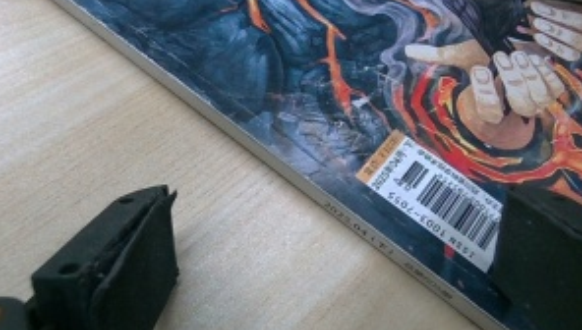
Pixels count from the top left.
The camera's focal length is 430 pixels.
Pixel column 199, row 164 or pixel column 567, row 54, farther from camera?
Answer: Pixel column 567, row 54.
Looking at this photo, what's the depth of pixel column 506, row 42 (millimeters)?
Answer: Approx. 140 mm.
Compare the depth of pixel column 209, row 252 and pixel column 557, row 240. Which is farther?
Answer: Pixel column 209, row 252.
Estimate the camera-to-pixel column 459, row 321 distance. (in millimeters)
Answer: Approx. 101 mm.
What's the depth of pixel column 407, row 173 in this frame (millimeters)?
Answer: Approx. 112 mm.
